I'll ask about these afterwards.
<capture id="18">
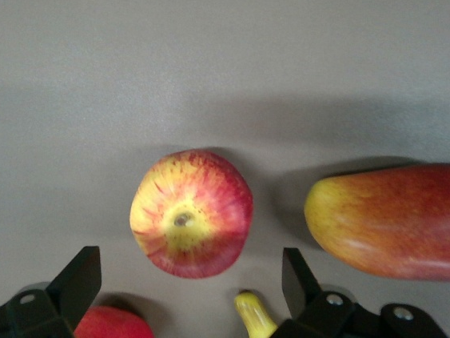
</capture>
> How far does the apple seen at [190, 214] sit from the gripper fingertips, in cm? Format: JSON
{"value_cm": 2.8}
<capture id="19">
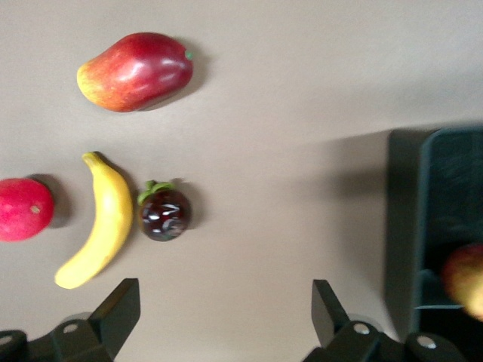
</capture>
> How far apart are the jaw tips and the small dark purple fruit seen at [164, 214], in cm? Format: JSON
{"value_cm": 17.1}
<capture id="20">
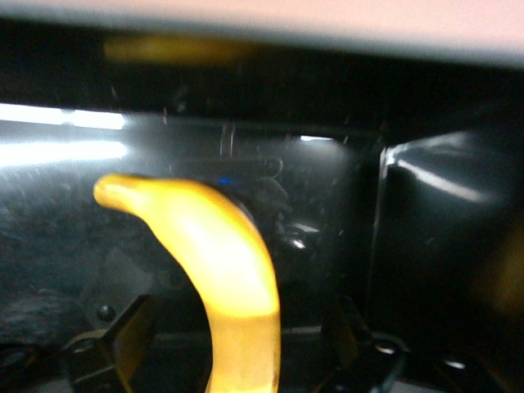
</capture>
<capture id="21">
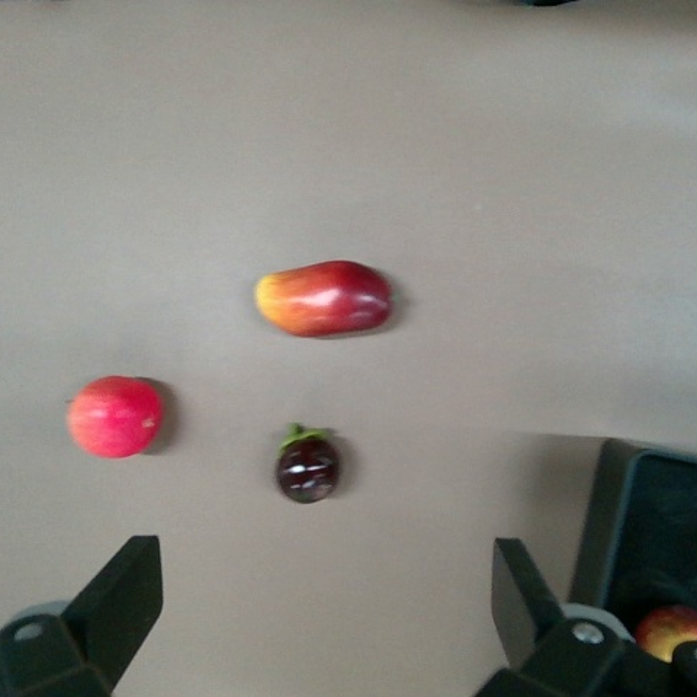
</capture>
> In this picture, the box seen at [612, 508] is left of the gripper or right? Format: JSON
{"value": "right"}
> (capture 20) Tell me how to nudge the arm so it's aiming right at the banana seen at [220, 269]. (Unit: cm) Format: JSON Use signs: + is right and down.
{"right_cm": -0.7, "down_cm": -3.7}
